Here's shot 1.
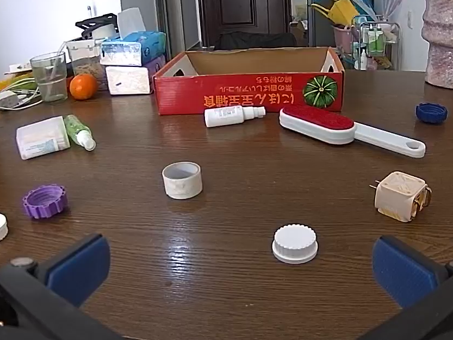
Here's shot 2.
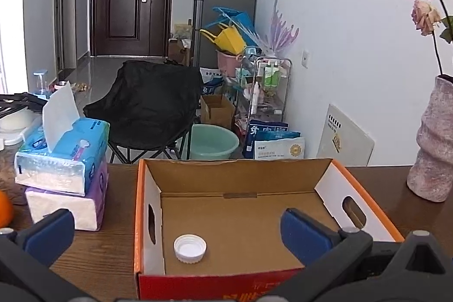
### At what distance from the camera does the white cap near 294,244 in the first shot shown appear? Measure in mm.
~343mm

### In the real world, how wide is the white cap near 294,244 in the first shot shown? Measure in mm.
~41mm

